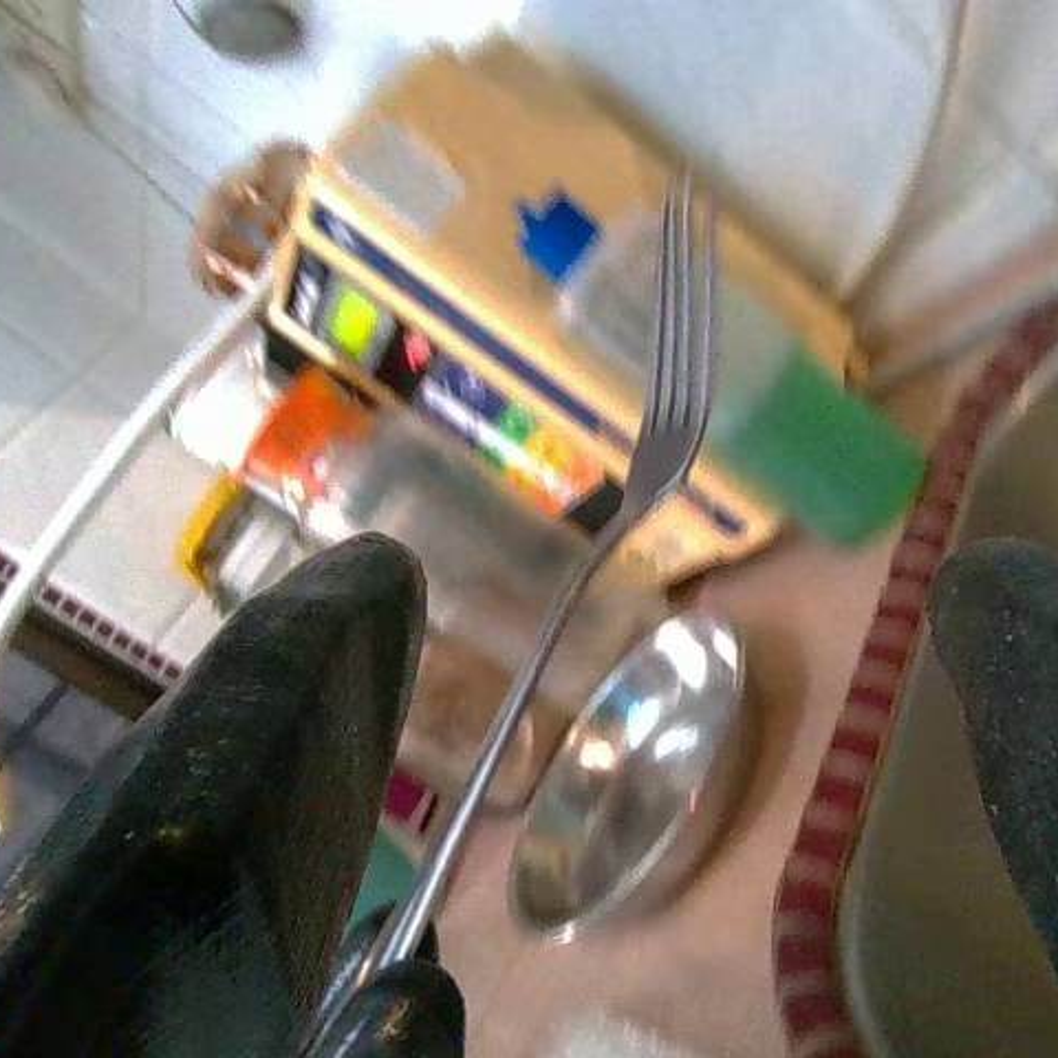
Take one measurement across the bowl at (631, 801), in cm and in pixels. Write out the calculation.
Physical size ≈ 14.5 cm
Opposite edges: (550, 938), (733, 631)
Size in the image = √((733 - 550)² + (938 - 631)²) = 357 px
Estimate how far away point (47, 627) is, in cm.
86.5
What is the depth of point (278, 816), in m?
0.062
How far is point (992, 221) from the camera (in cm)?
43.9
